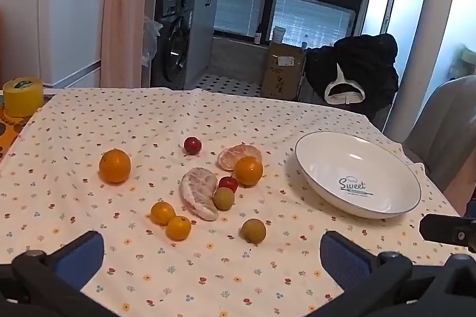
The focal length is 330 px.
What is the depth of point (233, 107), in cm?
65.6
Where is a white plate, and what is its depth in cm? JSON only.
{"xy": [353, 172], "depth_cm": 49.3}
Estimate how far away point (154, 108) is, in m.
0.60
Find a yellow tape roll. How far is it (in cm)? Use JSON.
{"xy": [21, 92], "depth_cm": 49.6}
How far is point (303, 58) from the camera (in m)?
2.57
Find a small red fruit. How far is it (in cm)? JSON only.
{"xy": [230, 182], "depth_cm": 41.0}
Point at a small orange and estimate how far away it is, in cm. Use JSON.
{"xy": [115, 164], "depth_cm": 38.7}
